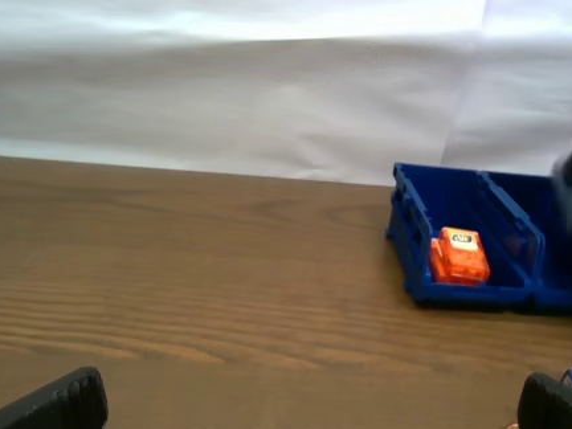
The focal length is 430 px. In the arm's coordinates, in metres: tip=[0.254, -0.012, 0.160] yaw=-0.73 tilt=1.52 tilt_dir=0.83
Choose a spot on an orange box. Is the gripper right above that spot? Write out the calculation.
Orange box: at (464, 256)
Where the gripper would land: below the picture
Gap right in the picture ≈ 0.142 m
Gap up in the picture ≈ 0.276 m
Picture right, in the arm's axes = (cos(yaw), sin(yaw)) = (cos(-0.73), sin(-0.73)) = (0.745, -0.667)
Picture up, in the arm's axes = (-sin(yaw), cos(yaw)) = (0.667, 0.745)
Move = gap right · picture right + gap up · picture up = 0.142 · (0.745, -0.667) + 0.276 · (0.667, 0.745) = (0.290, 0.111) m
Target = tip + move = (0.254, -0.012) + (0.290, 0.111) = (0.544, 0.099) m
Length of the move = √(0.290² + 0.111²) = 0.311 m
Lined up (within 0.02 m)? 0.311 ≥ 0.02, so no
